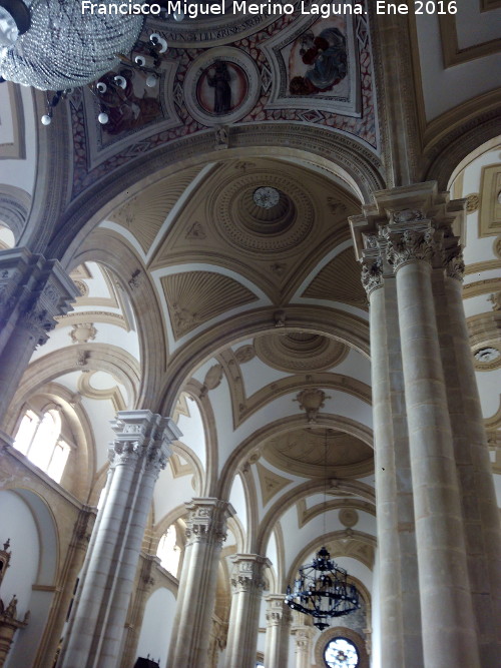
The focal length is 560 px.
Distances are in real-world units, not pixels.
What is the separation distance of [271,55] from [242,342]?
24.3 ft

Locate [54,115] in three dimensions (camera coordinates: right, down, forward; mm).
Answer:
(-3432, -3827, 9781)

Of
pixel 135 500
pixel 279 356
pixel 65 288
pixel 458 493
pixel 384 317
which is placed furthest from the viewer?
pixel 279 356

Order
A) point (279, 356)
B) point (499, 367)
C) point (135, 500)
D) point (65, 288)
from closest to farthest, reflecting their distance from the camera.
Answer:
point (65, 288), point (135, 500), point (499, 367), point (279, 356)

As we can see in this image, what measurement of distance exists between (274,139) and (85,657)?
29.3 ft

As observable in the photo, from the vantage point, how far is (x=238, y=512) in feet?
63.1

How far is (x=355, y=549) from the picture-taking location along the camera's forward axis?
87.1ft

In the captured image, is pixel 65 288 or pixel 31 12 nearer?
pixel 31 12

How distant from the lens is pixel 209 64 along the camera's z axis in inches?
378

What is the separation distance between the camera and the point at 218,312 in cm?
1322

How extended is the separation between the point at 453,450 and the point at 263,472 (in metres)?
14.9

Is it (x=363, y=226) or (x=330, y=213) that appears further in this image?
(x=330, y=213)

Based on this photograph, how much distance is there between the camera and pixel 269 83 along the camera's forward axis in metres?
9.49

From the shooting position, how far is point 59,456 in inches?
665

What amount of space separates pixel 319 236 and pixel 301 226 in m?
0.45

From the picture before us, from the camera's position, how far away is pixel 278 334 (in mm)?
14680

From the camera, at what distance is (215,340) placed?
1312cm

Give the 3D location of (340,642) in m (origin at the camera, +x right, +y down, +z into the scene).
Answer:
(4.31, 14.82, 26.81)

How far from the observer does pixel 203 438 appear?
15.7 meters

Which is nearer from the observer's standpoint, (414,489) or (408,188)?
(414,489)

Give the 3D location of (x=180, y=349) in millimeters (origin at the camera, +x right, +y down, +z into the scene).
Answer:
(-1614, 348, 12938)

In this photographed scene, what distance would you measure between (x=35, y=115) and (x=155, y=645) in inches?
690

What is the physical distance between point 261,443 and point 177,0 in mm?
11562
